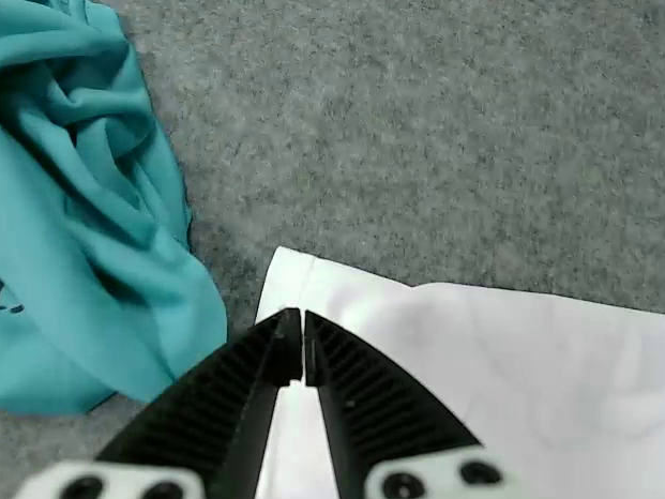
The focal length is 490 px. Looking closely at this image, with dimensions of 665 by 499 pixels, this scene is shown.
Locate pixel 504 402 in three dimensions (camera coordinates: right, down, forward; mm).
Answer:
(80, 71, 231)

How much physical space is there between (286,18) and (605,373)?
24.9 centimetres

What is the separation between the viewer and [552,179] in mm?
262

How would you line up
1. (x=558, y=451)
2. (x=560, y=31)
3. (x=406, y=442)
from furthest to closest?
1. (x=560, y=31)
2. (x=558, y=451)
3. (x=406, y=442)

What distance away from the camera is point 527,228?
254 mm

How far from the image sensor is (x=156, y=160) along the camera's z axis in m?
0.24

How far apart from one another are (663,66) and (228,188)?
0.26 metres

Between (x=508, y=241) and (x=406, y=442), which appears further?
(x=508, y=241)

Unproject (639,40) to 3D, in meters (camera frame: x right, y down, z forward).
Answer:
(0.179, -0.122, 0.286)

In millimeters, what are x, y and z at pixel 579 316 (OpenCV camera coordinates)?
(120, 32, 242)

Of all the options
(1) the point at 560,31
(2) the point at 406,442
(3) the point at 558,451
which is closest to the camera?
(2) the point at 406,442

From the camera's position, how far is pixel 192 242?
0.24 meters

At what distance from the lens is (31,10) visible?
20.9 centimetres

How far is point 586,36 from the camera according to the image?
0.932 feet

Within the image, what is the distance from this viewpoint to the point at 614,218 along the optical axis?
25.8 centimetres

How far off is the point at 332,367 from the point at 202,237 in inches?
6.06

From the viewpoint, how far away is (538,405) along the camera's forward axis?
0.23m

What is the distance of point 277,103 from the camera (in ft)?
0.86

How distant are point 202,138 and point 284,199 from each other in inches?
2.16

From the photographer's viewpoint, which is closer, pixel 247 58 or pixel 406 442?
pixel 406 442

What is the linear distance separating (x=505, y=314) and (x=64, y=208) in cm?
20.0

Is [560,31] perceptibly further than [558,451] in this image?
Yes

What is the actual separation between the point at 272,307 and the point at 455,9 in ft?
0.66
